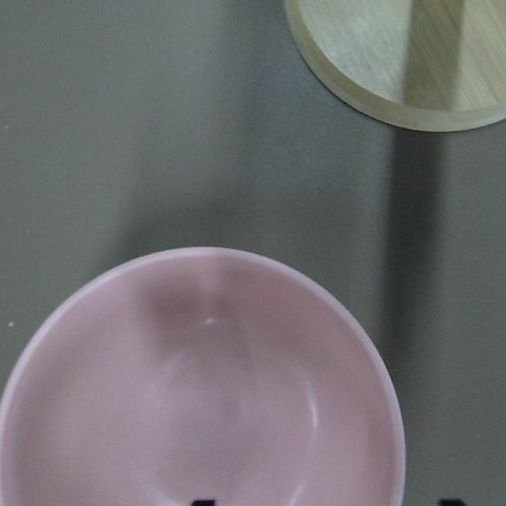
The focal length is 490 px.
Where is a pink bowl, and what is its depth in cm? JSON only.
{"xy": [201, 374], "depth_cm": 21.7}
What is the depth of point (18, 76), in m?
0.24
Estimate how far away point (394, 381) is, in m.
0.22
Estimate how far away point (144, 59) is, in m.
0.24
